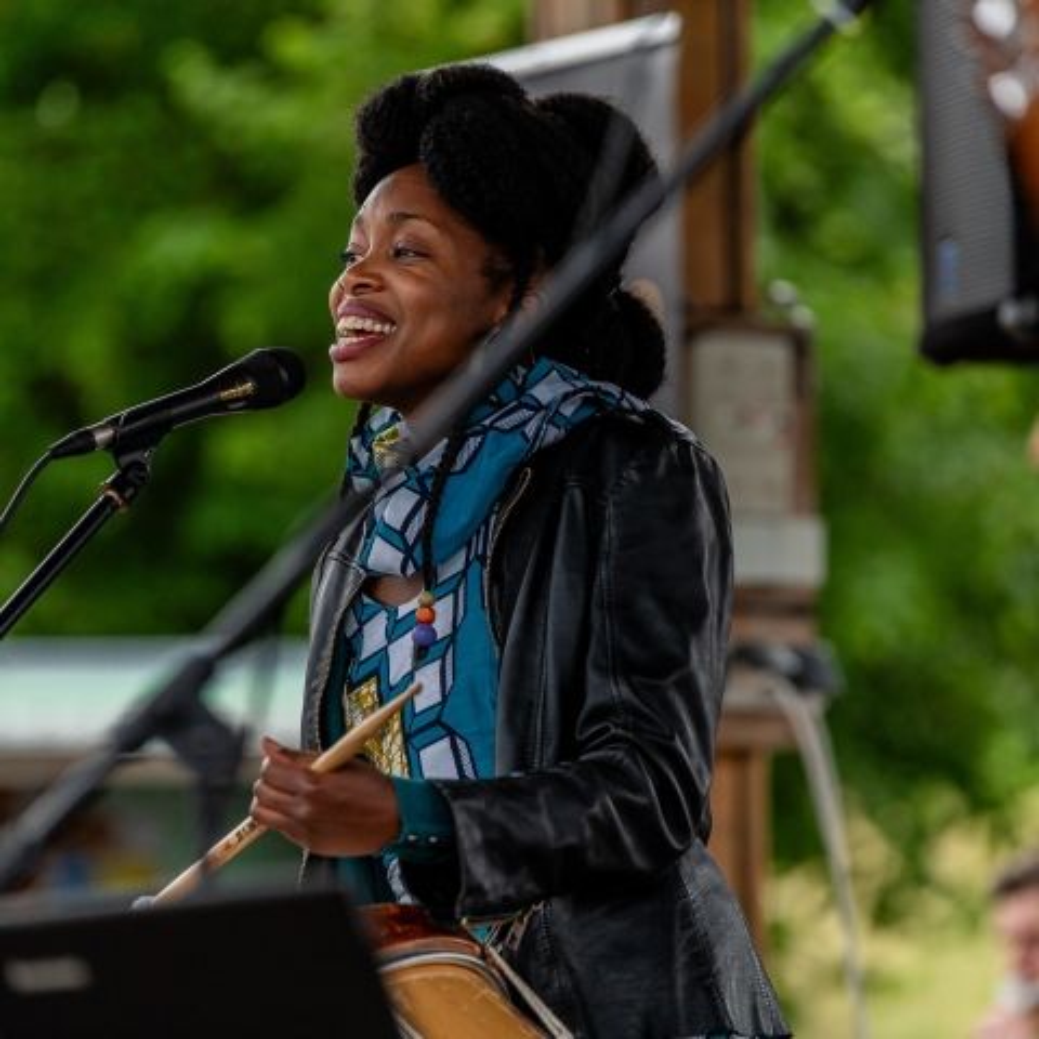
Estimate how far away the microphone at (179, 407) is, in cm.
637.9
